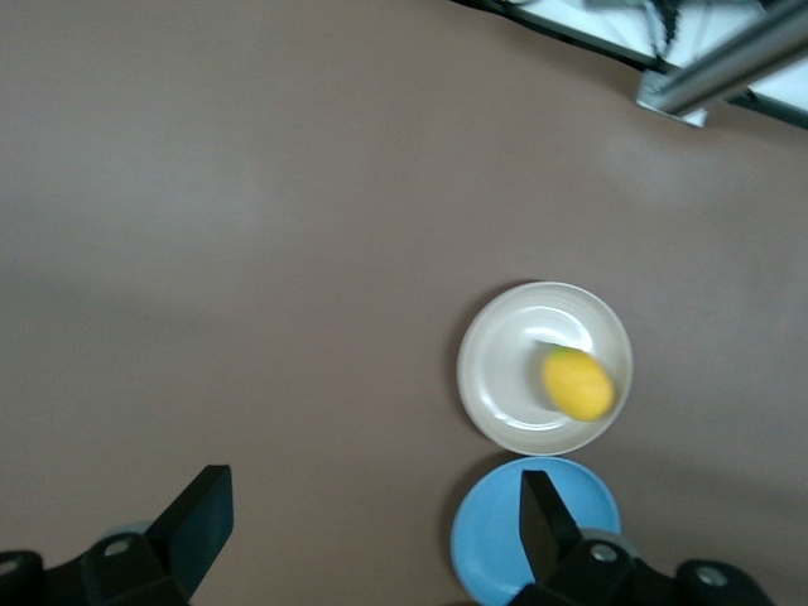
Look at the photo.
the beige plate at pixel column 505, row 379 ↔ the lemon at pixel column 578, row 384 distance ... 3.3 inches
the lemon at pixel column 578, row 384 est. width ... 3.3 inches
distance camera to the beige plate at pixel column 505, row 379 ... 22.0 inches
